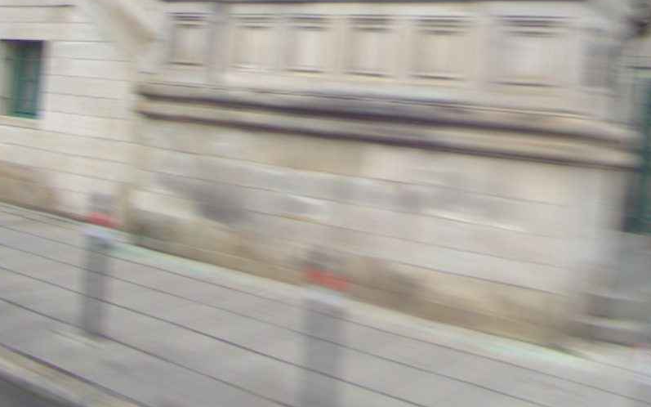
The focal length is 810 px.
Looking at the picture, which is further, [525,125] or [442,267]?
[442,267]

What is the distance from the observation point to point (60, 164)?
9651 mm

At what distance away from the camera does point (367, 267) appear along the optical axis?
6543mm

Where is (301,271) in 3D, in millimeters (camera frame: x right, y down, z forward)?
(-183, 552, 6963)

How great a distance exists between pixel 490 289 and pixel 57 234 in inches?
190

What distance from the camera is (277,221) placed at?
7161mm

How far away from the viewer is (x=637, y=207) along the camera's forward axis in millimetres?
8107

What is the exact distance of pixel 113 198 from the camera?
9053mm

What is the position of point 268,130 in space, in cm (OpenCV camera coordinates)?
(-49, -62, 718)

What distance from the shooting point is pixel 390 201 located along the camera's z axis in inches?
253

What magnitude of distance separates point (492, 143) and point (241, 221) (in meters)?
2.65

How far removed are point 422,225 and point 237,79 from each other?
2432 mm

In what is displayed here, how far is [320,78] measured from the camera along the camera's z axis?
701cm

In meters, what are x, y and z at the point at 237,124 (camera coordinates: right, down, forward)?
(-0.78, -0.69, 7.35)

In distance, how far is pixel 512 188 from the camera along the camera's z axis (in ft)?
18.8

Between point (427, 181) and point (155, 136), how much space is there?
317cm

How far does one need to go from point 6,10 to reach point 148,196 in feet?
12.6

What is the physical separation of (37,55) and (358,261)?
5.76 meters

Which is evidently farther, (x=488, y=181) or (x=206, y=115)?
(x=206, y=115)

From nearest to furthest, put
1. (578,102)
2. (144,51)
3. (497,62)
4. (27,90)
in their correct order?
1. (578,102)
2. (497,62)
3. (144,51)
4. (27,90)

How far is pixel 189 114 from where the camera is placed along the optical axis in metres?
7.70

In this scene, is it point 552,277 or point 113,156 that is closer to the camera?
point 552,277

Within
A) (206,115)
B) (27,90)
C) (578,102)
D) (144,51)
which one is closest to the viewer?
(578,102)
